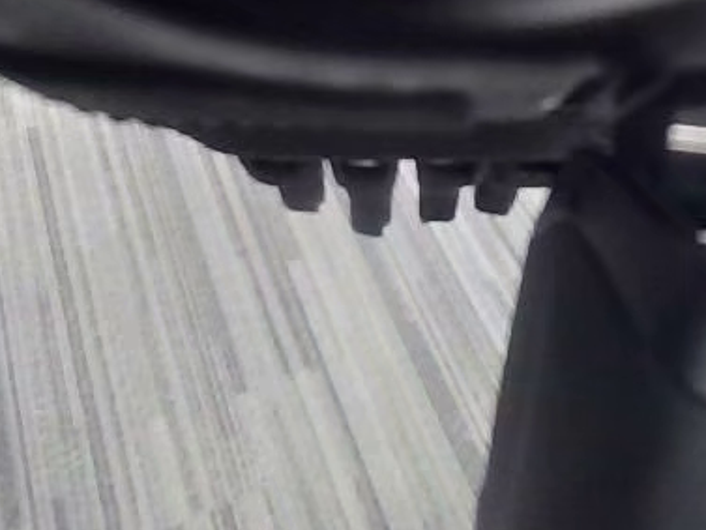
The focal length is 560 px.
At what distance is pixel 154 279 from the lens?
605mm

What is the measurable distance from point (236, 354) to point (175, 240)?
0.146 m

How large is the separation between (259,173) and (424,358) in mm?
562

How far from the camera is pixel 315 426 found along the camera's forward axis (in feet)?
1.884

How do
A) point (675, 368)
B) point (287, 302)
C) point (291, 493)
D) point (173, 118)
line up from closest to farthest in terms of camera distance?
point (675, 368)
point (173, 118)
point (291, 493)
point (287, 302)

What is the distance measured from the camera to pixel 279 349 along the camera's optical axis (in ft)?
1.976

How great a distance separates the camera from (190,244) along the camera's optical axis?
0.634 meters

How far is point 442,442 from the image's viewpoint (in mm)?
599

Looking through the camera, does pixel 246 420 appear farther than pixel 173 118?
Yes

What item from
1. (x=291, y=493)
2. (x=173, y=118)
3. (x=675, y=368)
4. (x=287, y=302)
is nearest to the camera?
(x=675, y=368)

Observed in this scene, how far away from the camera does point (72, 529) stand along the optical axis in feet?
1.606

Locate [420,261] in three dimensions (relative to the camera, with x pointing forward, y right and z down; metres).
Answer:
(0.709, 0.087, -0.002)

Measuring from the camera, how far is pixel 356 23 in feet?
0.153

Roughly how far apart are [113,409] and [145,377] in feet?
0.119

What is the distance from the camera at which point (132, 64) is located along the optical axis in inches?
2.00

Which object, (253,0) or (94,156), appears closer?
(253,0)

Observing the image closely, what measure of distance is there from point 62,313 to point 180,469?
0.186 m

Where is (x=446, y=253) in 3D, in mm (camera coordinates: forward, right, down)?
(727, 125, -12)

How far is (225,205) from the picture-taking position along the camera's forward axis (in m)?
0.668

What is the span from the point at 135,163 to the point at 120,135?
0.139 ft

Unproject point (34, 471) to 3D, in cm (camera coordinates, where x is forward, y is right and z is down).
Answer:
(50.2, -25.8, 16.9)

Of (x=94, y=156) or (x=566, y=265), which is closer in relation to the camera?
(x=566, y=265)

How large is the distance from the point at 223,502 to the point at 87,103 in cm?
52.4
